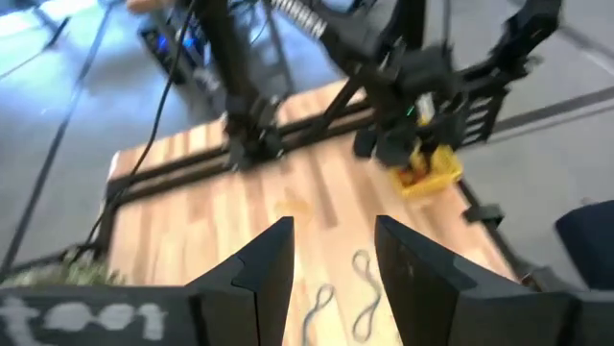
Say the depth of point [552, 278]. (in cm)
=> 41.8
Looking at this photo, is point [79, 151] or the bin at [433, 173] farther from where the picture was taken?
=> point [79, 151]
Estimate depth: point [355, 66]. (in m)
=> 0.432
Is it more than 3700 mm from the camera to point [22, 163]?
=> Nope
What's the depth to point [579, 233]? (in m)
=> 0.765
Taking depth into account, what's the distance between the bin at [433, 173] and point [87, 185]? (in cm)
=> 239.4
